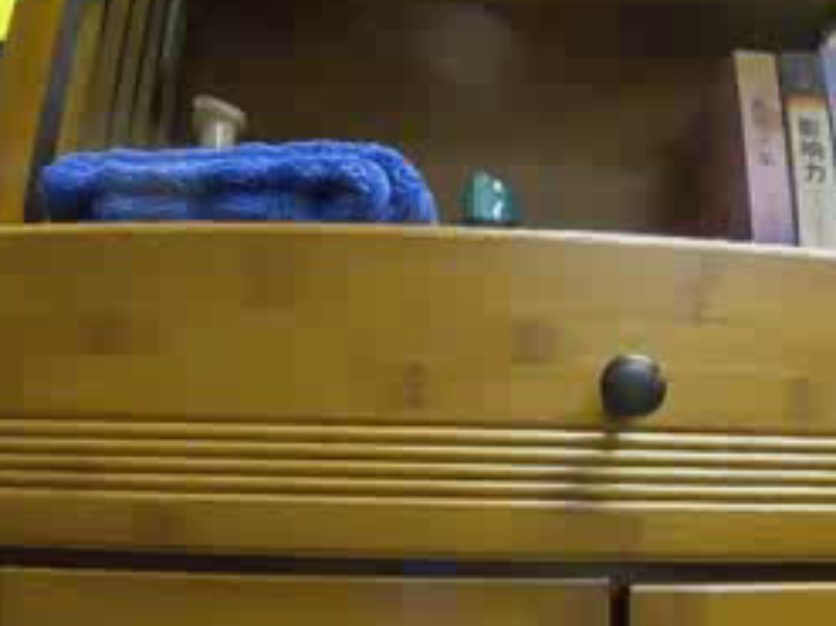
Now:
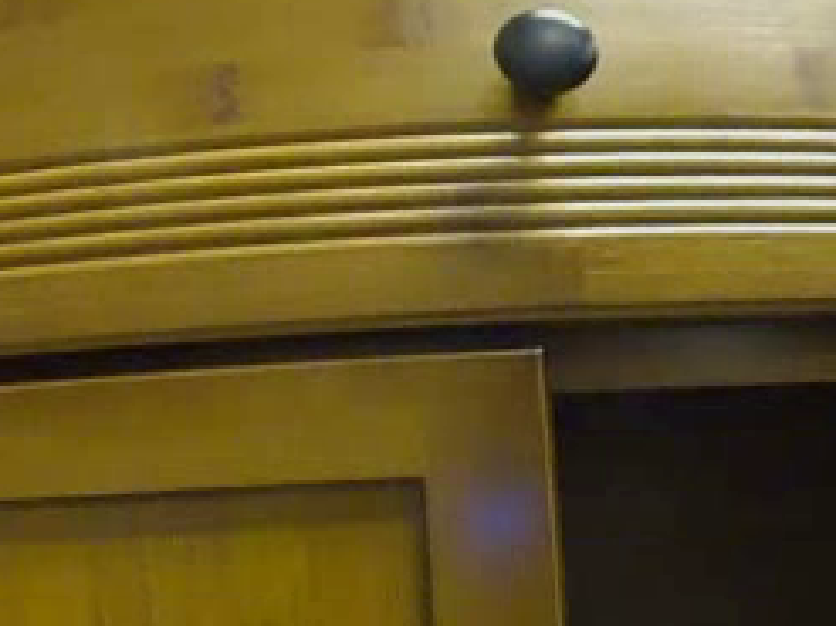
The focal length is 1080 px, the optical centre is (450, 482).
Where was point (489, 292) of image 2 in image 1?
[581, 542]
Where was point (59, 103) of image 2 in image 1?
[294, 376]
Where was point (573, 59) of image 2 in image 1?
[650, 391]
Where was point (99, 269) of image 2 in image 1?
[325, 504]
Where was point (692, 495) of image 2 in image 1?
out of view
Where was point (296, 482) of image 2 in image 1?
out of view
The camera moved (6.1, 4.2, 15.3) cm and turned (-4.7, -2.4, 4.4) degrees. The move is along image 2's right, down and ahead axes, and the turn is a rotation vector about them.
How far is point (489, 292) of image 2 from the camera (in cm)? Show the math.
Match in image 1: (581, 542)
Lens distortion: too large to triangulate
Depth by eye ≈ 27.0 cm
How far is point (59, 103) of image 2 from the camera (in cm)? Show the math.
Match in image 1: (294, 376)
Lens distortion: too large to triangulate
Depth by eye ≈ 27.5 cm
